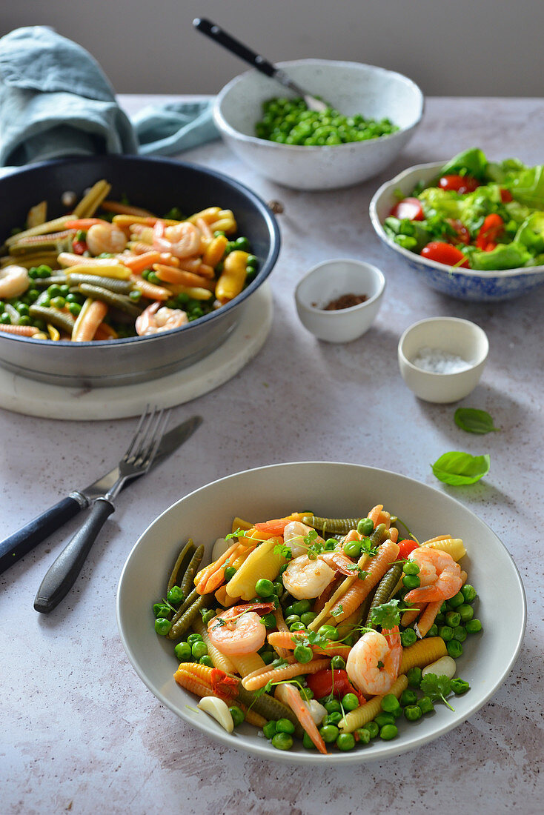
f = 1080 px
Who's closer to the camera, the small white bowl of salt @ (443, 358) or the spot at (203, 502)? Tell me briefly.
The spot at (203, 502), by the look of it.
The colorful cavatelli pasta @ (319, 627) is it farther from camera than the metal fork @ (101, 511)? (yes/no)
No.
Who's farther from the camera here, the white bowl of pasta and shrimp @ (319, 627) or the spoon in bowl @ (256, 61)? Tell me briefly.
I think the spoon in bowl.
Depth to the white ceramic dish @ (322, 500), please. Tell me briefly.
It's about 64.5 centimetres away.
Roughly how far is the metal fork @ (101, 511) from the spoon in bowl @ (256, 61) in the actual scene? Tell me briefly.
Roughly 51.9 centimetres in a straight line.
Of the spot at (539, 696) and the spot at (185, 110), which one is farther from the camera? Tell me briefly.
I think the spot at (185, 110).
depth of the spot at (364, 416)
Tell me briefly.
The camera is 75.3 centimetres from the spot at (364, 416).
